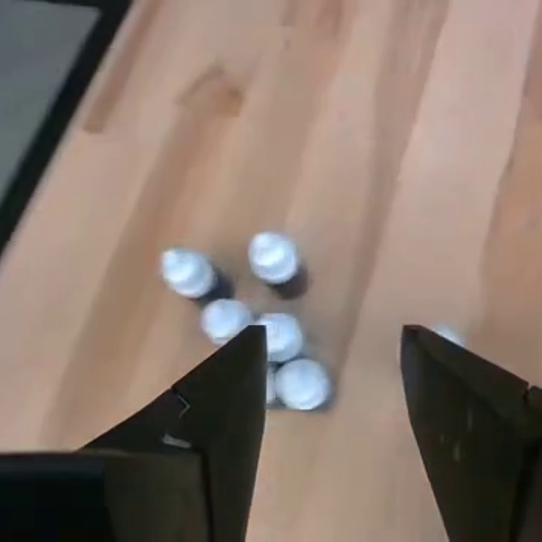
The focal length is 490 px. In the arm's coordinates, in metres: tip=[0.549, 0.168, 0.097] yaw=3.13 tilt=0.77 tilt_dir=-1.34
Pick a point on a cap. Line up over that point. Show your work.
Cap: pixel (304, 389)
Where the gripper would land: (379, 405)
Offset right in the image: about -0.022 m
Offset up in the image: about 0.002 m
Image right, in the arm's axes = (cos(yaw), sin(yaw)) = (cos(3.13), sin(3.13)) = (-1.000, 0.012)
Image up, in the arm's axes = (-sin(yaw), cos(yaw)) = (-0.012, -1.000)
Move = offset right * image right + offset up * image up = -0.022 * (-1.000, 0.012) + 0.002 * (-0.012, -1.000) = (0.022, -0.002) m
New position = tip + move = (0.549, 0.168) + (0.022, -0.002) = (0.571, 0.166) m
Distance to move = sqrt(0.022^2 + (-0.002)^2) = 0.022 m
Already lined up (within 0.02 m)? 0.022 >= 0.02, so no
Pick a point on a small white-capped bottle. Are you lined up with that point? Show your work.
Small white-capped bottle: pixel (194, 279)
Where the gripper would land: (379, 405)
Offset right in the image: about -0.066 m
Offset up in the image: about 0.045 m
Image right, in the arm's axes = (cos(yaw), sin(yaw)) = (cos(3.13), sin(3.13)) = (-1.000, 0.012)
Image up, in the arm's axes = (-sin(yaw), cos(yaw)) = (-0.012, -1.000)
Move = offset right * image right + offset up * image up = -0.066 * (-1.000, 0.012) + 0.045 * (-0.012, -1.000) = (0.065, -0.046) m
New position = tip + move = (0.549, 0.168) + (0.065, -0.046) = (0.614, 0.122) m
Distance to move = sqrt(0.065^2 + (-0.046)^2) = 0.080 m
Lined up (within 0.02 m)? 0.080 >= 0.02, so no
